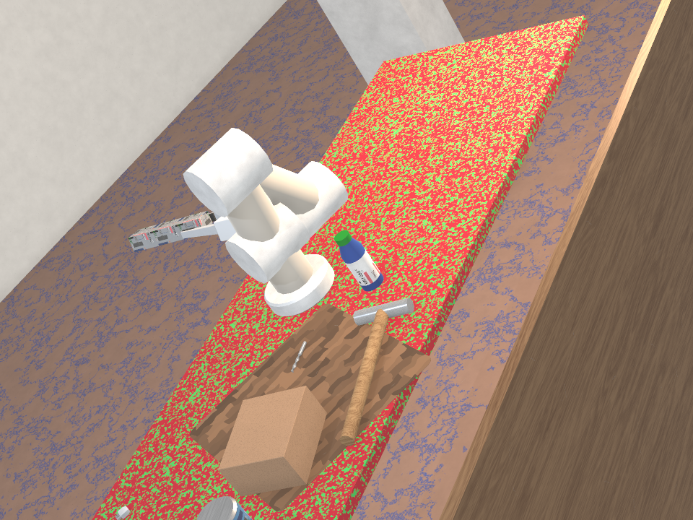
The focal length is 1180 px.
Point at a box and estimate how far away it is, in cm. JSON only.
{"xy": [167, 231], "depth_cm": 254.0}
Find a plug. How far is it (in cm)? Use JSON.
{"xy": [122, 513], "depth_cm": 206.0}
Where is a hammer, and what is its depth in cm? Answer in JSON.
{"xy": [369, 360], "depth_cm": 200.2}
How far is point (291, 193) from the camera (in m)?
2.235
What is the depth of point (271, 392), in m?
2.118
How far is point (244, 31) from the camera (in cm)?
586.8
